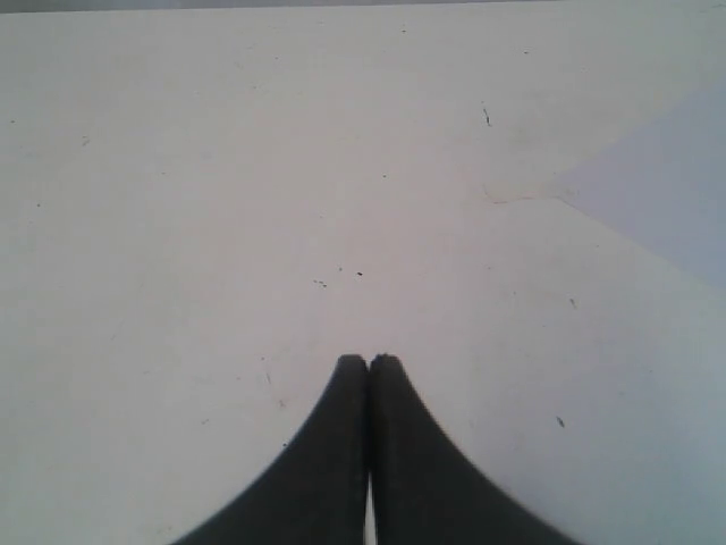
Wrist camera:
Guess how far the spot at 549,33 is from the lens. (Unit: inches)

22.7 inches.

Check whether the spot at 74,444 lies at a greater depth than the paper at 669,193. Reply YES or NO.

NO.

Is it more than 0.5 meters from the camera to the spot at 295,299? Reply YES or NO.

NO.

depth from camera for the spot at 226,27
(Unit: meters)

0.617 meters.

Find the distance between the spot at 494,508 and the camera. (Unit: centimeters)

6.6 centimeters.

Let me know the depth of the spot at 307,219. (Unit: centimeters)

37.4 centimeters.

